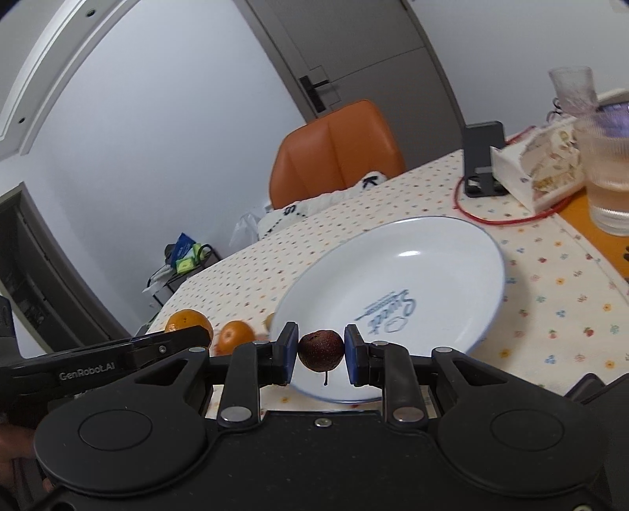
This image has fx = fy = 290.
Which is nearer to us in this shot, point (523, 149) or the small dark red-brown fruit at (320, 350)? Use a full sentence.
Of point (523, 149) and the small dark red-brown fruit at (320, 350), the camera is closer to the small dark red-brown fruit at (320, 350).

Give the depth of point (93, 354) relative to the camera. Use a full sentence.
Looking through the camera, point (93, 354) is about 118 mm away.

Is point (81, 340) or is point (370, 214) the farther one from the camera? Use a full sentence.
Of point (81, 340) and point (370, 214), the camera is farther from point (81, 340).

Tell me how far into the scene point (342, 123) sits, measured from the camera. Use a full sentence.
From the viewpoint of this photo, point (342, 123) is 789 mm away.

So how far away from us is point (262, 335) in this picture? Use a full sentence.
Point (262, 335) sits 328 mm from the camera.

At what distance from the camera does point (413, 104) appear? Use a full sentence.
The depth at point (413, 104) is 1488 mm.

